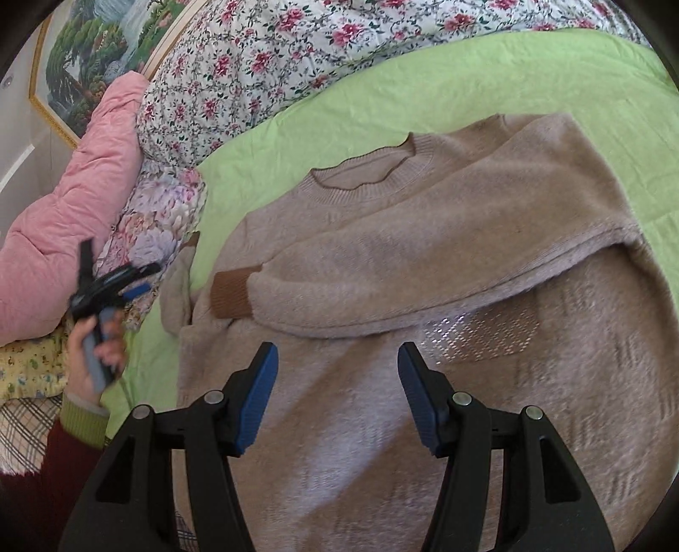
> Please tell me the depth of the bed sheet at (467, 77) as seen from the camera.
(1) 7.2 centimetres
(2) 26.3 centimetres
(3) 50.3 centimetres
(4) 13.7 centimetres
2
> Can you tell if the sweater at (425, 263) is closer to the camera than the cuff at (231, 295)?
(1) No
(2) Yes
2
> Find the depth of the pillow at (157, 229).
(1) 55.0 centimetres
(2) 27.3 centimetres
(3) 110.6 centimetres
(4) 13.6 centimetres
1
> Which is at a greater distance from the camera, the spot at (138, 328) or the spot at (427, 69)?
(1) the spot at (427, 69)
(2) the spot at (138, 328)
2
